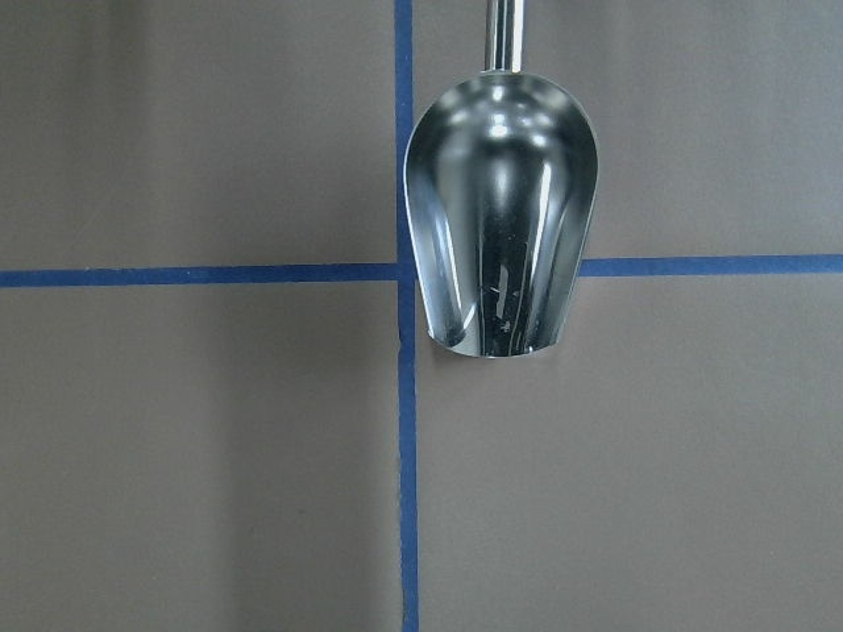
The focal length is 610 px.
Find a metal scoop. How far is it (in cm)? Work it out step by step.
Location: (502, 154)
Edges: (405, 178), (596, 178)
Size in the image = 596 - 405 = 191 px
Physical size: about 9.5 cm
Depth = focal length * physical size / size in the image = 610 * 9.5 / 191 = 30.3 cm
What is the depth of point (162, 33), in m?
0.354
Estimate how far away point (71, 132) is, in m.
0.358
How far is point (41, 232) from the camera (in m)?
0.360
